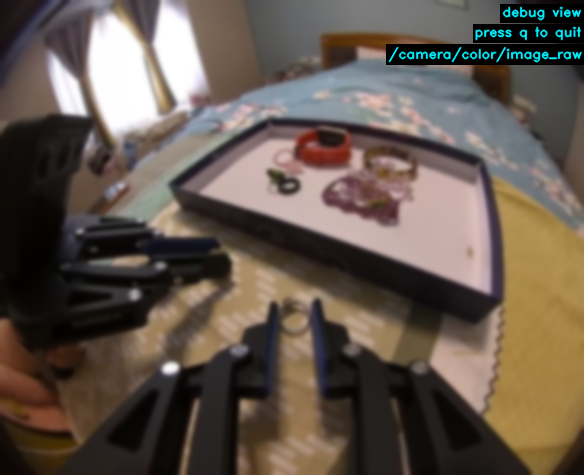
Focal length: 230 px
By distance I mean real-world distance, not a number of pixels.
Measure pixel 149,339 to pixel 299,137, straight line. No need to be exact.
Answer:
About 0.26 meters apart.
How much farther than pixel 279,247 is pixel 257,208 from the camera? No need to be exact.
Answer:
By about 0.03 meters.
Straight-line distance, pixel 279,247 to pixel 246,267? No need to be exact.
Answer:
About 0.03 meters apart.
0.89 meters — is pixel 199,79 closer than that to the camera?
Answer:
No.
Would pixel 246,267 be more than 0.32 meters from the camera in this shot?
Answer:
No.
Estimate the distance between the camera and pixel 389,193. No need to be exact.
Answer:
About 0.17 meters from the camera.
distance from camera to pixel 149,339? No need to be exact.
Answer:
Close to 0.13 meters.
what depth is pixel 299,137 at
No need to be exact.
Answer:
It's roughly 0.25 meters from the lens.
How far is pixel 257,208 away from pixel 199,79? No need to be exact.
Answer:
It's about 2.59 meters.
